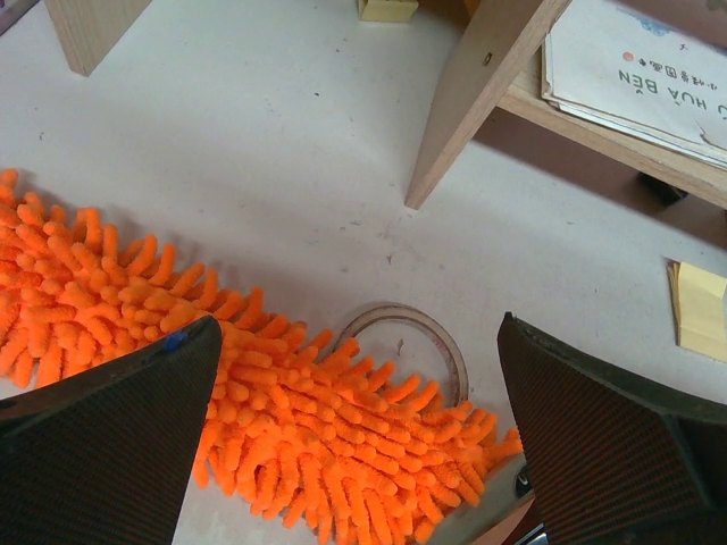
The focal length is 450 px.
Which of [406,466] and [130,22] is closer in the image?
[406,466]

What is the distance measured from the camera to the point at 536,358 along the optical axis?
115 millimetres

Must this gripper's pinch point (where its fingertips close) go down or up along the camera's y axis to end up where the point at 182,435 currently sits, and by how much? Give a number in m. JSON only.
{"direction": "down", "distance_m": 0.025}

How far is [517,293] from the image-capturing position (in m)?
0.336

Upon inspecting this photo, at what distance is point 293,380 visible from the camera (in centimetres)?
22.3

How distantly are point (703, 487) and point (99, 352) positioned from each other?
228mm

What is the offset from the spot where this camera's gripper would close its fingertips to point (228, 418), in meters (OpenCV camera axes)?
(-0.062, 0.051, 0.061)

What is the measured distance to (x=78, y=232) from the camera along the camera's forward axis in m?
0.242

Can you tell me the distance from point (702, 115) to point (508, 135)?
0.167 meters

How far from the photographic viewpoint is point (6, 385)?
22.4 centimetres

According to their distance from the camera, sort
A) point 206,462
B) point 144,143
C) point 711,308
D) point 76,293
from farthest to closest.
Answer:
1. point 711,308
2. point 144,143
3. point 206,462
4. point 76,293

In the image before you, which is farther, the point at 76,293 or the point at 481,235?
the point at 481,235

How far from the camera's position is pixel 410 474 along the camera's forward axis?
0.733ft

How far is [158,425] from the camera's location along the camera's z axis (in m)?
0.105

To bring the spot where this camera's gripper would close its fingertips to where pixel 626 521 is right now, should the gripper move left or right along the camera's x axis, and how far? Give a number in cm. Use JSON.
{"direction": "right", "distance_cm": 4.8}

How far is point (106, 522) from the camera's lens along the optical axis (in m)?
0.085

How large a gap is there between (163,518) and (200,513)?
14.0cm

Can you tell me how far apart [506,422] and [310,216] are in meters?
0.191

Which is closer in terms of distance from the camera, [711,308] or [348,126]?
[348,126]

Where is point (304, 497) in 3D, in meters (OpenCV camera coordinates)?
(-0.030, 0.114, 0.223)

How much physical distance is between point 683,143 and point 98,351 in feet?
1.051

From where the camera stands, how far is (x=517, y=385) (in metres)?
0.130

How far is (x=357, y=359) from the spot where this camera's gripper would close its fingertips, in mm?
136

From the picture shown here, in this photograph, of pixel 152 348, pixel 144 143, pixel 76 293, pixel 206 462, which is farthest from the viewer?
pixel 144 143

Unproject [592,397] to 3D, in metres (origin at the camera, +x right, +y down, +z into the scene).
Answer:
(0.045, 0.025, 0.088)

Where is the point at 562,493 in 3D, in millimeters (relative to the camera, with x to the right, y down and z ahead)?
(45, 50, 101)

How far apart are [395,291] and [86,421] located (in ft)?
0.791
